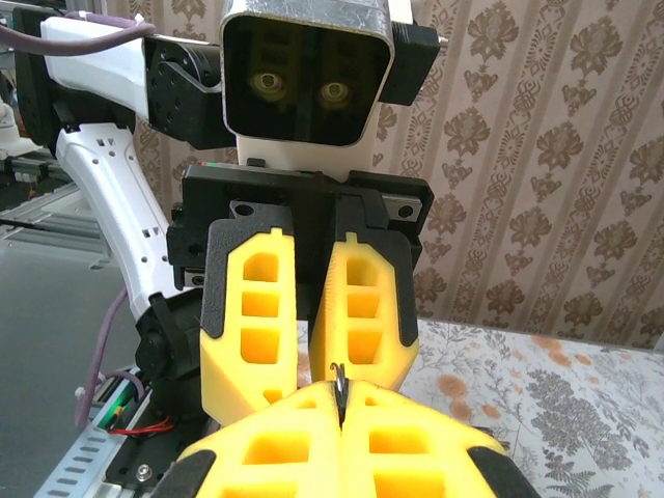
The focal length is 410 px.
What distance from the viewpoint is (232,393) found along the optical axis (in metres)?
0.102

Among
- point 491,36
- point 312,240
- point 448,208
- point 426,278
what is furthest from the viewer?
point 426,278

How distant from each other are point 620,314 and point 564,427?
1.134ft

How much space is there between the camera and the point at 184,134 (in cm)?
24.0

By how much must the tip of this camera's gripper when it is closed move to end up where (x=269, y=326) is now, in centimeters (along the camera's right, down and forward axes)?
(-1.9, -1.4, 1.7)

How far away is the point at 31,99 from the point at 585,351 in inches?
30.87

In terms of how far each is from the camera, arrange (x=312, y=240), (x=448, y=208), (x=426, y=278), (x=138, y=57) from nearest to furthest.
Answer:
(x=312, y=240)
(x=138, y=57)
(x=448, y=208)
(x=426, y=278)

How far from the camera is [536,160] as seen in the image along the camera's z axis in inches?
24.37

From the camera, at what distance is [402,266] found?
5.19 inches

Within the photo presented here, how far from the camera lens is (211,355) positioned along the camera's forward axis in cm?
10.4

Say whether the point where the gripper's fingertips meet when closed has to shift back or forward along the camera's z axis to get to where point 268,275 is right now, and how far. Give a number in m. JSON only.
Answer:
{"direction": "forward", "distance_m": 0.033}

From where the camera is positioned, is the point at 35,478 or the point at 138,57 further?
the point at 35,478

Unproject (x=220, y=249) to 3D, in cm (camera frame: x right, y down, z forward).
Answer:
(-3.4, 0.0, 12.1)

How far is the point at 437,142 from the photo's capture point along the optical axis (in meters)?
0.620

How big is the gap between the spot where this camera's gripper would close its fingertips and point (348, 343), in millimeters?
24

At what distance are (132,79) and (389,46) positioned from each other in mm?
236

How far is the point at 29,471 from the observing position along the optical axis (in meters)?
0.365

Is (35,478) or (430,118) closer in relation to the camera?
(35,478)

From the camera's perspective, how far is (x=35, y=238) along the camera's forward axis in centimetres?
73.7

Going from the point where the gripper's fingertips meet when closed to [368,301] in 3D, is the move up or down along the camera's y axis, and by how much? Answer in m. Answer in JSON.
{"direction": "up", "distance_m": 0.020}

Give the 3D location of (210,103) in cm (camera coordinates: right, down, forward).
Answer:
(-6.9, -8.1, 22.4)

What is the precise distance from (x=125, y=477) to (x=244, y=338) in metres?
0.354

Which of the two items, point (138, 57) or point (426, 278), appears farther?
point (426, 278)

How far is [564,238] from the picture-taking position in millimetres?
669

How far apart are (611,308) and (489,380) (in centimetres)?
34.0

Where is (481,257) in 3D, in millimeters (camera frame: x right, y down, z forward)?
(253, 16, 696)
